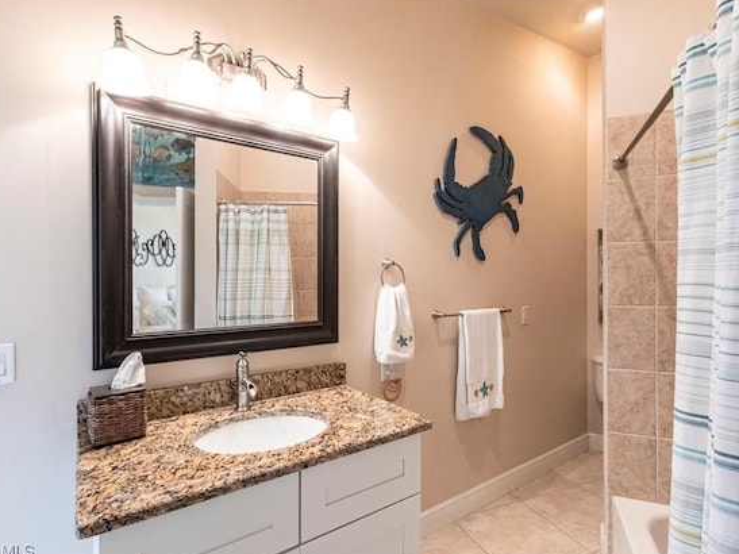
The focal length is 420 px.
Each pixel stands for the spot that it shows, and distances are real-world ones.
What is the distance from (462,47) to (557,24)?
2.46 feet

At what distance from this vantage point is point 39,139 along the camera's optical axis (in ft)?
4.14

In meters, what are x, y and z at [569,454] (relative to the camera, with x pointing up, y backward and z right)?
(-1.26, -2.97, 1.42)

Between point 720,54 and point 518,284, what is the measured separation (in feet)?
6.45

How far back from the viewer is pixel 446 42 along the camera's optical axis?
2.26m

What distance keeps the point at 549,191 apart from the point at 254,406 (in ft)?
7.52

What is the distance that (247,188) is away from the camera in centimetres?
165

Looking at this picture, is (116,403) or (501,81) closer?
(116,403)

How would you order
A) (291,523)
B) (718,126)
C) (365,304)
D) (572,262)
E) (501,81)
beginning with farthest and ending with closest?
(572,262) > (501,81) > (365,304) > (291,523) > (718,126)

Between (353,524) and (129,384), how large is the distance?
785 millimetres

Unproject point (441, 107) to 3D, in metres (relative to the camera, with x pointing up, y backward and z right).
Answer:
(0.90, -2.24, 0.38)

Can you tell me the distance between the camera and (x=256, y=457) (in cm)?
112

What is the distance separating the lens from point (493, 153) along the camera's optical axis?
2.46 metres

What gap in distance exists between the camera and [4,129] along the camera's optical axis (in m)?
1.21

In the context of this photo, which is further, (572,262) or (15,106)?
(572,262)

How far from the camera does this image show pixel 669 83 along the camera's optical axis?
173cm

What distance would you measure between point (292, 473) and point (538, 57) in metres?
2.82

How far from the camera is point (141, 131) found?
139cm

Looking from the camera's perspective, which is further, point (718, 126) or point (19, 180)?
point (19, 180)

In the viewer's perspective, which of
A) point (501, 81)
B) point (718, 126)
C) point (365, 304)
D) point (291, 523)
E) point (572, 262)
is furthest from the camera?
point (572, 262)

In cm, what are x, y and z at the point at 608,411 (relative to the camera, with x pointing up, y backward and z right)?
(-59, -182, 104)

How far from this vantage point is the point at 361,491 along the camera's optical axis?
1251 mm

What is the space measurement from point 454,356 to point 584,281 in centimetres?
139
